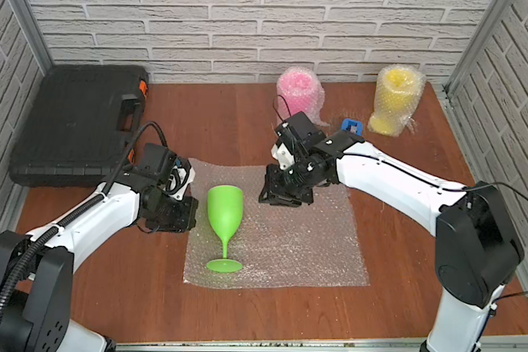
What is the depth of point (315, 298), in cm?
85.3
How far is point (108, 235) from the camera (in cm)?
57.5
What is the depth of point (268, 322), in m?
0.823
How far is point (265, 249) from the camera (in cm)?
91.2
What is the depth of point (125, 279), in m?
0.875
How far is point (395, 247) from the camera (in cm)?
92.8
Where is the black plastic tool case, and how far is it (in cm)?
(78, 128), 103.0 cm
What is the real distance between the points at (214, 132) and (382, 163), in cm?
58.9
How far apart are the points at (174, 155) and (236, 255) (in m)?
0.287
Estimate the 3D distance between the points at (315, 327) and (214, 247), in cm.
25.6
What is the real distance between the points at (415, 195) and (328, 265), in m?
0.411
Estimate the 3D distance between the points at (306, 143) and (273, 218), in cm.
30.0
